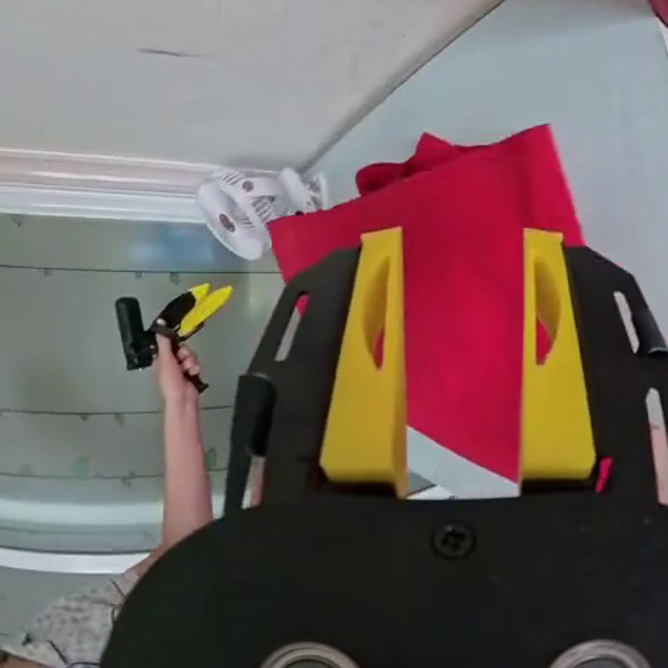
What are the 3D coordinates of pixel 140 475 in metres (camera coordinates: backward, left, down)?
(-1.038, 0.526, 0.388)

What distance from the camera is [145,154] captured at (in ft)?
2.781

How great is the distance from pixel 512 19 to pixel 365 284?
0.398 m

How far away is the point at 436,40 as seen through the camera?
0.407 meters

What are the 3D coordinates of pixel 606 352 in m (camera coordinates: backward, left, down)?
(-0.069, -0.053, 0.006)

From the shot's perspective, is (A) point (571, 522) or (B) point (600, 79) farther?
(B) point (600, 79)

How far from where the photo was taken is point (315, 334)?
0.297 feet

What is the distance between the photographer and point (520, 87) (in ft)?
1.003

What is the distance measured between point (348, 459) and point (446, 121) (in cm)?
46.2

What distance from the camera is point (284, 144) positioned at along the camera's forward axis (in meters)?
0.790

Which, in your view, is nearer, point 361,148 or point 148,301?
point 361,148

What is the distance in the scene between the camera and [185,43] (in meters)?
0.437

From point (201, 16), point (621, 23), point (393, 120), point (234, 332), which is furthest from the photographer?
point (234, 332)

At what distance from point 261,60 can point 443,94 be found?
266 mm

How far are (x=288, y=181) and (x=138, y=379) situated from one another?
630mm

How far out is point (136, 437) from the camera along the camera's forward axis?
3.371ft

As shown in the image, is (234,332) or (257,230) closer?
(257,230)

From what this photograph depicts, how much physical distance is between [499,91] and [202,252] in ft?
2.844

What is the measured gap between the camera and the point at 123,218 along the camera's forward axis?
0.935 meters

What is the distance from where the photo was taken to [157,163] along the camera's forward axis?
2.934 feet

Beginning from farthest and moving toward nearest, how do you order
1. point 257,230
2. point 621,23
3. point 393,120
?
point 257,230
point 393,120
point 621,23

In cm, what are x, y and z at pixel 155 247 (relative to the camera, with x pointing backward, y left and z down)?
(-99.6, 46.2, -19.3)

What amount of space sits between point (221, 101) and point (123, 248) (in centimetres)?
52.6
